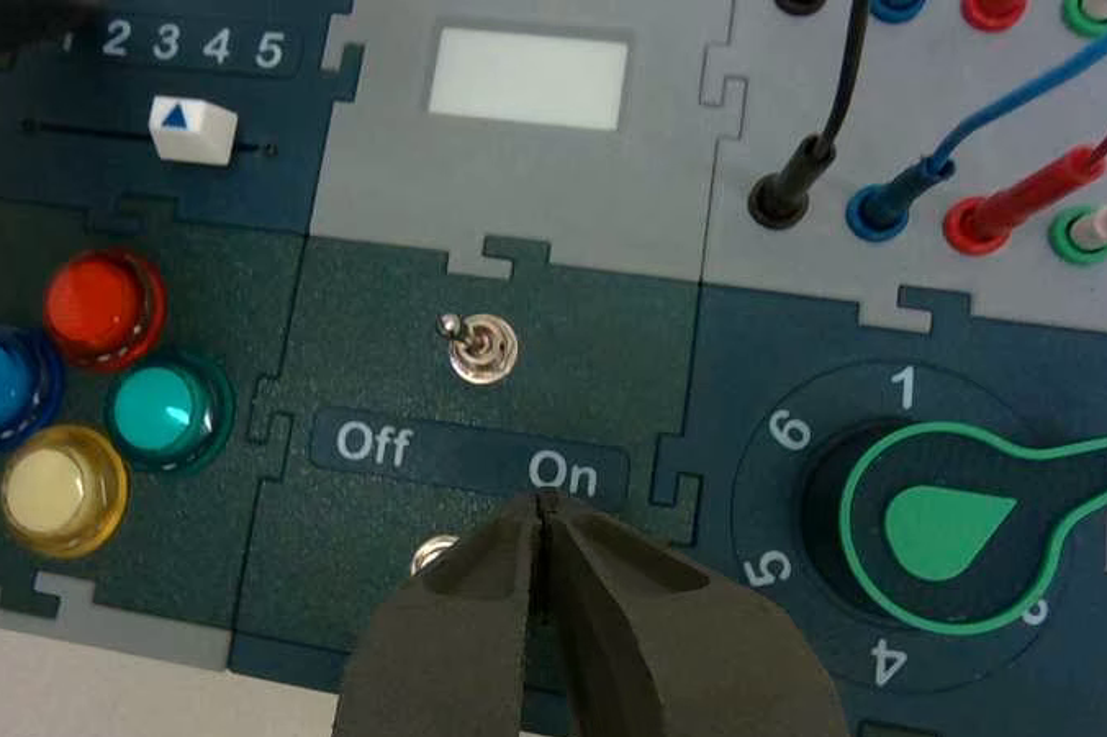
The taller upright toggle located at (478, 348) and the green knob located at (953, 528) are 11cm apart.
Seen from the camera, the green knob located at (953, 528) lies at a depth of 14cm.
